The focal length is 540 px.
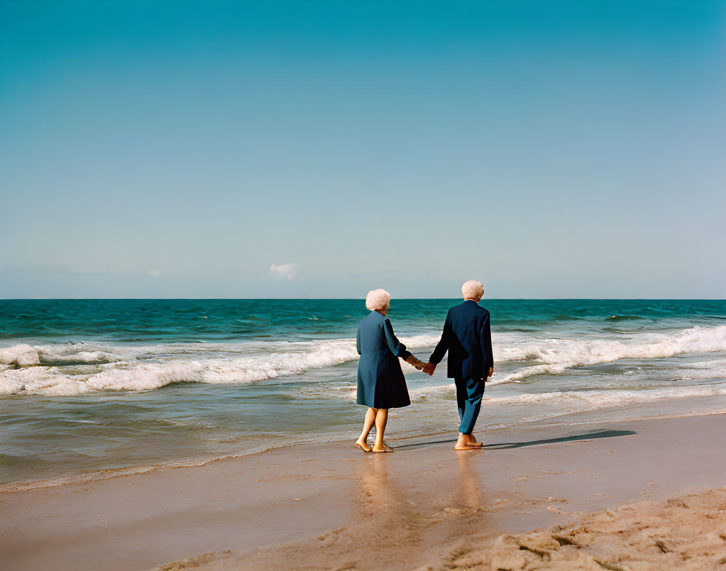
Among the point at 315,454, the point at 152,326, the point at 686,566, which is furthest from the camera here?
the point at 152,326

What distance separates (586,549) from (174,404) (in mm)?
7797

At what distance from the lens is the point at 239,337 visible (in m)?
27.5

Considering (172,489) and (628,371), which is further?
(628,371)

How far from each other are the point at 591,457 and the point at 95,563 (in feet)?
15.0

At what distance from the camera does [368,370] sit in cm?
584

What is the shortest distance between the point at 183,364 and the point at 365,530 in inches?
415

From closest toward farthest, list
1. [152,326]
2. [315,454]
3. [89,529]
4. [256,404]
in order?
[89,529] < [315,454] < [256,404] < [152,326]

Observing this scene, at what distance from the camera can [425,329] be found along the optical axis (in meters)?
34.7

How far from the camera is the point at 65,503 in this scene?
455 cm

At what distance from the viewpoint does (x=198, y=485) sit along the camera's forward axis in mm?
4938

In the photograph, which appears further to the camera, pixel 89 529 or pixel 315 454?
pixel 315 454

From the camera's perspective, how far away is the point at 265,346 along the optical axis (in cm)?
2220

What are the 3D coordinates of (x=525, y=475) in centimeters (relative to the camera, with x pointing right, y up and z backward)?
(150, -176, -495)

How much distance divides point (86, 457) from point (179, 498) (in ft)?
7.17

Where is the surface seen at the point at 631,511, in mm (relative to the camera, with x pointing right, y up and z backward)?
(1959, -1649, -3914)

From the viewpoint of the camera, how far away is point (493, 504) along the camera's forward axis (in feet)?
13.8

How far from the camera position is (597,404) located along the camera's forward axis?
899 centimetres

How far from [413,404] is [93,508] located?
5764 mm

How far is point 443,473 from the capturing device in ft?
16.8

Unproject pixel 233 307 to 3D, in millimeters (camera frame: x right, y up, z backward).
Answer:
(-16417, -2829, -68000)

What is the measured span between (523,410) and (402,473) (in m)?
4.11

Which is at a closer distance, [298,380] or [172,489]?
[172,489]
